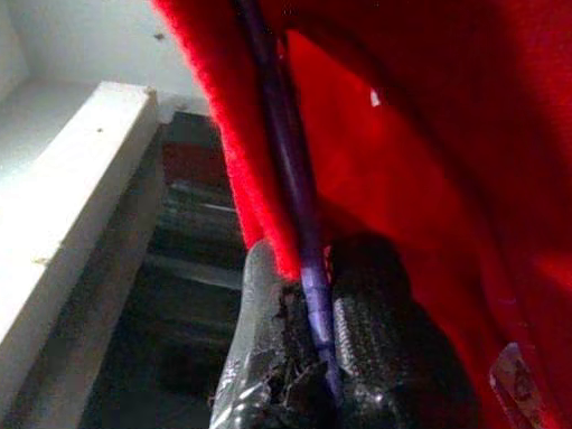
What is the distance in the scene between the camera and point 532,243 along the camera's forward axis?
9.4 cm

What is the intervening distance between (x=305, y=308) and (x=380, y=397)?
0.02m

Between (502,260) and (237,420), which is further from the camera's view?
(502,260)

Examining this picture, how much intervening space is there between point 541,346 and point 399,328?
0.06 m

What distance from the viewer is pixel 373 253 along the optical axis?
0.07 metres

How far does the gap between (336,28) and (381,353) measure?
67 millimetres

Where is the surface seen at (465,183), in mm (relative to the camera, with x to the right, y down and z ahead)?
(42, -7, 106)

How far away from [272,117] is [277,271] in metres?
0.03

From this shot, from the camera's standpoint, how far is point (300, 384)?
61 mm

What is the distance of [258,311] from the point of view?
0.07 metres

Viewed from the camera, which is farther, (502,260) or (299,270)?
(502,260)

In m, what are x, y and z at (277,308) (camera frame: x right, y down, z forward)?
(-0.001, 0.014, 0.069)

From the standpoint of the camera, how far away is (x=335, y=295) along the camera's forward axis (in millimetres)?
70

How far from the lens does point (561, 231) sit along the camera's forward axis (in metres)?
0.08

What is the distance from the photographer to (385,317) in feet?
0.21

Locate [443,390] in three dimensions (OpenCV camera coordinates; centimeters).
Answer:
(2.1, 2.3, 5.8)

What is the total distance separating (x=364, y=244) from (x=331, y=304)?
1.2 cm

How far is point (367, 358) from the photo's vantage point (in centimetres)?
6.1

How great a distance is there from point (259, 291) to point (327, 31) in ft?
0.18

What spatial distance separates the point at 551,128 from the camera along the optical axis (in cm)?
7.5

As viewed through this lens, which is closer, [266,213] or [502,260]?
[266,213]
